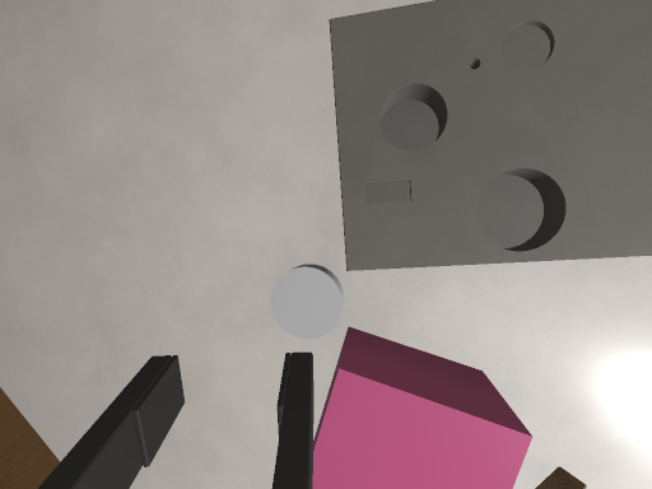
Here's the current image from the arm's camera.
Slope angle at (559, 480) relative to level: 90°
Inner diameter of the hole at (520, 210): 3.8cm
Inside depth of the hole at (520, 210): 1.8cm
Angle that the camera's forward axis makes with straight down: 9°
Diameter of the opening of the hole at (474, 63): 0.5cm
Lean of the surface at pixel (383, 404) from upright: 90°
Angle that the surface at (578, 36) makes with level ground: 0°
